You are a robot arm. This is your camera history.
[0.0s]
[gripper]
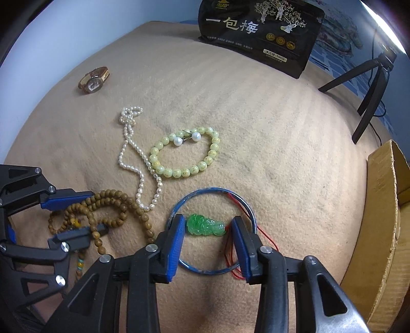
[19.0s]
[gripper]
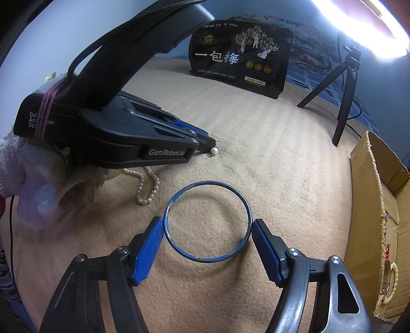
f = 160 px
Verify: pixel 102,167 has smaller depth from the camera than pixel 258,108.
yes

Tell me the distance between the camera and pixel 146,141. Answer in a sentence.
Pixel 146,141 has a depth from the camera of 0.074 m.

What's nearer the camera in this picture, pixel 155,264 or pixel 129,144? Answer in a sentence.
Comparing pixel 155,264 and pixel 129,144, the smaller distance from the camera belongs to pixel 129,144.

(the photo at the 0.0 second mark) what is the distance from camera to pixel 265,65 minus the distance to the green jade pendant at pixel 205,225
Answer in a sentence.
The offset in depth of pixel 265,65 relative to the green jade pendant at pixel 205,225 is 0.102 m.

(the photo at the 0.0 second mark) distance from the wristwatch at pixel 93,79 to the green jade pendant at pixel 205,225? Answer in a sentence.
Measured point to point, the wristwatch at pixel 93,79 and the green jade pendant at pixel 205,225 are 0.281 m apart.

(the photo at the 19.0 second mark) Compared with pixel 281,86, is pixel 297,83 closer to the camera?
no

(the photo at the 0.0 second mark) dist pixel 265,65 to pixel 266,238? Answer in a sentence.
From pixel 265,65 to pixel 266,238 it is 0.280 m.

